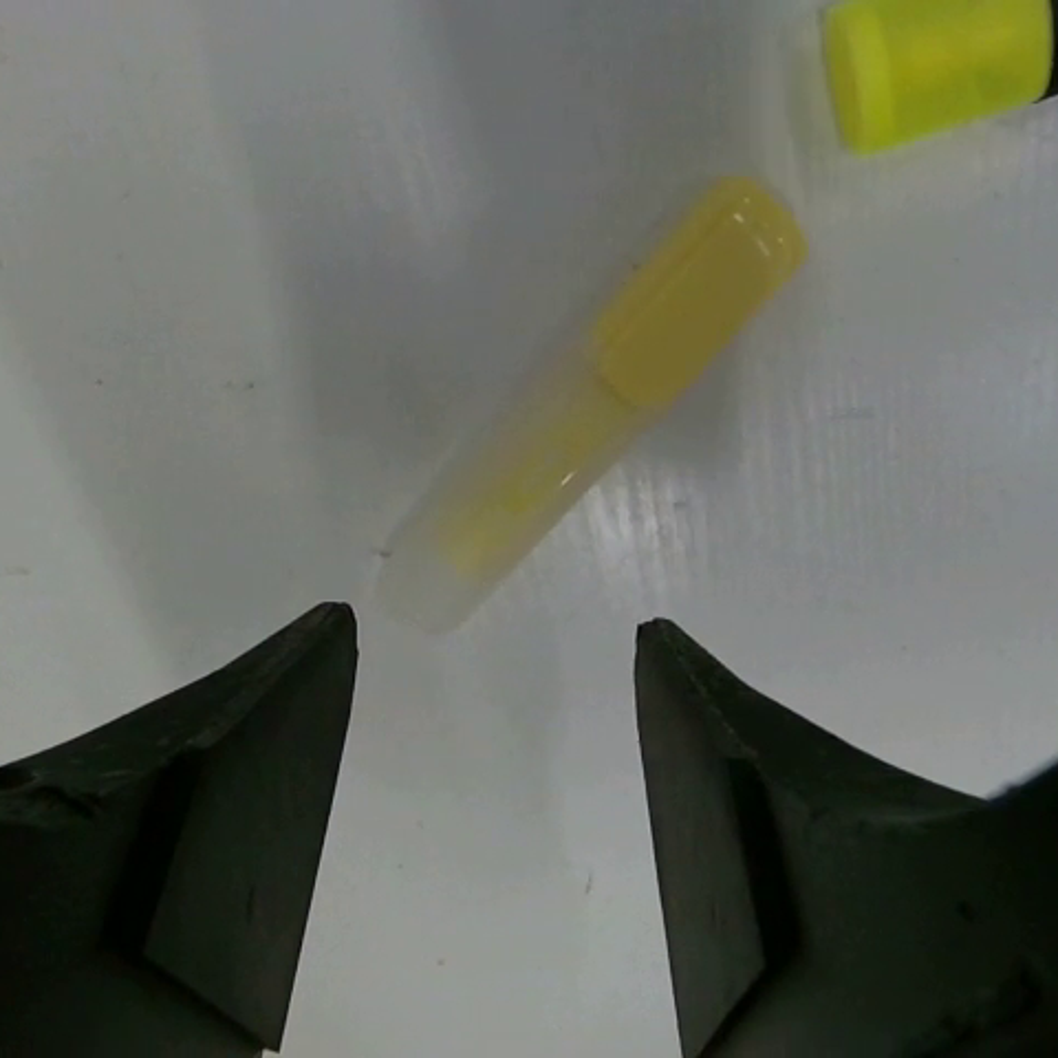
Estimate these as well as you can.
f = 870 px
Query: i wonder if the yellow marker at (739,247) is wider than 0.4 inches
Yes or no?
Result: Yes.
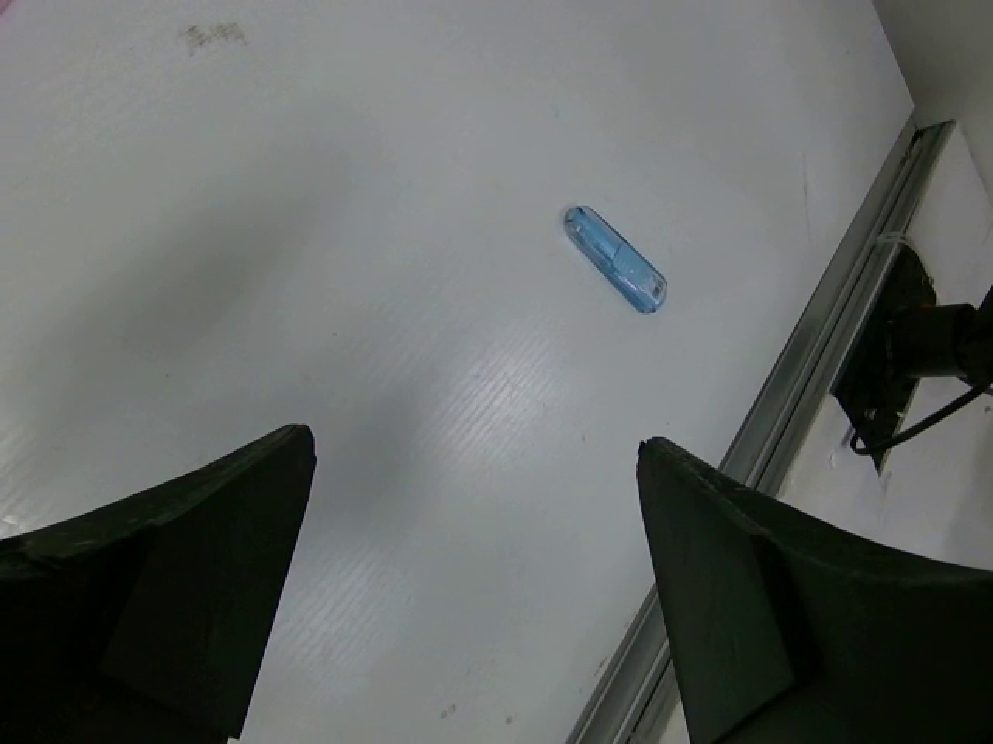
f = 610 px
Query: i wonder if the blue marker at (612,254) is wider than 0.5 inches
Yes or no?
Result: Yes.
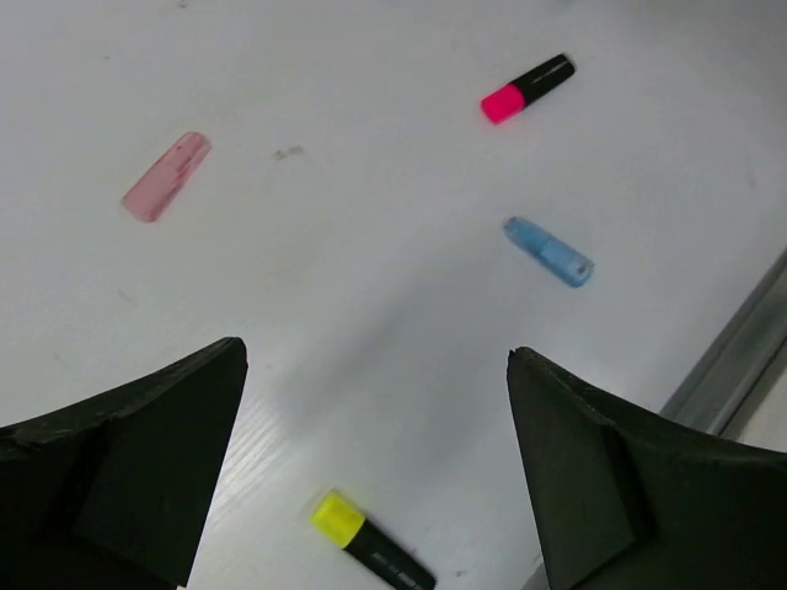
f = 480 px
Query: i wonder if the pink eraser at (154,191) is wider than 1.5 inches
Yes or no?
Result: No.
